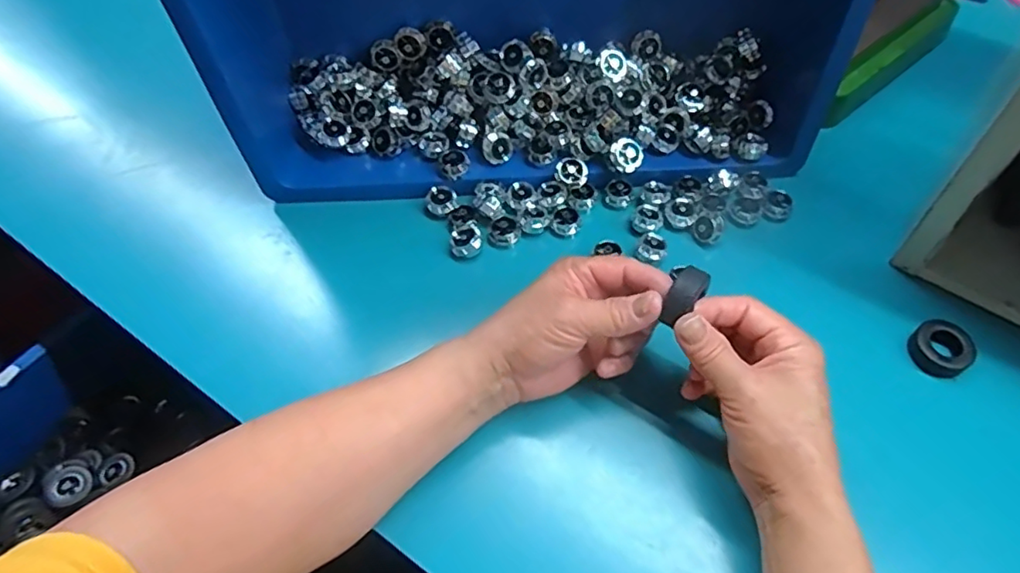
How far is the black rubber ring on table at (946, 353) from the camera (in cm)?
40.5
